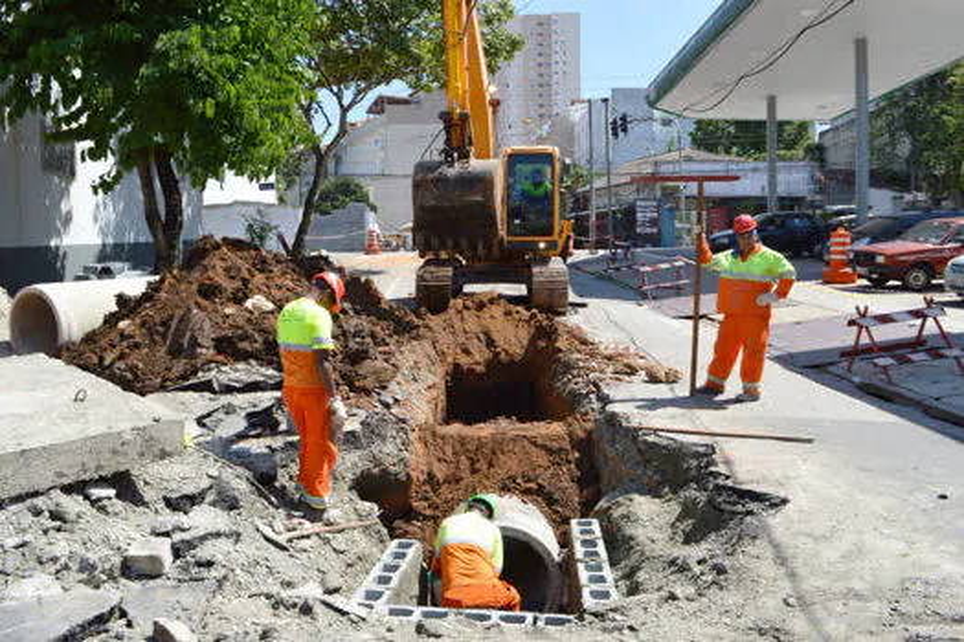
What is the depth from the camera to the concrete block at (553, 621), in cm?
514.1
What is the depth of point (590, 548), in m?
6.406
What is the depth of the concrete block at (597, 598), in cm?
560.9
